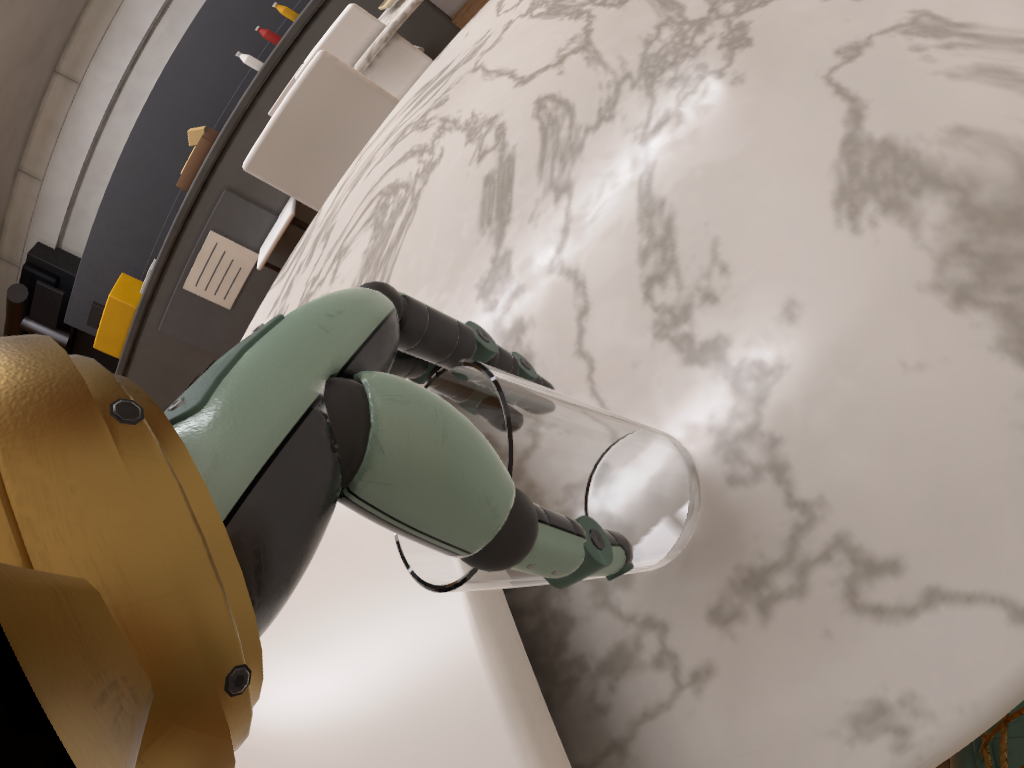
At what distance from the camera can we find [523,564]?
0.101 metres

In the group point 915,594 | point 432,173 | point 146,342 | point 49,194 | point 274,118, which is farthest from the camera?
point 49,194

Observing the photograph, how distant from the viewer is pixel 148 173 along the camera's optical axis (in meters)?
2.993

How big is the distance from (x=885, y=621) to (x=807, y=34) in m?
0.316

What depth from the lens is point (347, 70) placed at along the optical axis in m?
1.090

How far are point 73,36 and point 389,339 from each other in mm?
5678

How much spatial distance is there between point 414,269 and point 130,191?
4176 mm

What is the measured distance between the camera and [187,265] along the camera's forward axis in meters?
2.913

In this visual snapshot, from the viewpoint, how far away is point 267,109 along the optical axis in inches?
99.13

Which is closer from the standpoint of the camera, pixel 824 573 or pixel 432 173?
pixel 824 573

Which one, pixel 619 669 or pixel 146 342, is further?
pixel 146 342

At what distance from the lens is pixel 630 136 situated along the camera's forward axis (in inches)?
11.87

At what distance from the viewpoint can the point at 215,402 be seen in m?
0.061

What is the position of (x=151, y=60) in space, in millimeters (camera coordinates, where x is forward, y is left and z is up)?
(3176, 3408, 3058)

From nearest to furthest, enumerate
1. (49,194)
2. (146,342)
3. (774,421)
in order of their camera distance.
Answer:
(774,421) < (146,342) < (49,194)

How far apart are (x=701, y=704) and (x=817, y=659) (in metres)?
0.048

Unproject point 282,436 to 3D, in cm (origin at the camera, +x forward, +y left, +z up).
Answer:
(6.3, 3.1, -0.7)

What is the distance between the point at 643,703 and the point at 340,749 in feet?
0.490

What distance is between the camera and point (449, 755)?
0.157m

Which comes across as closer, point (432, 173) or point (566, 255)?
point (566, 255)

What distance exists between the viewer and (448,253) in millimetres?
413

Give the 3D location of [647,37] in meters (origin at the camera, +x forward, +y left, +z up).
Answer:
(0.330, -0.110, 0.281)

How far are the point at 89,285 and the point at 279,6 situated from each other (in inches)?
115.01
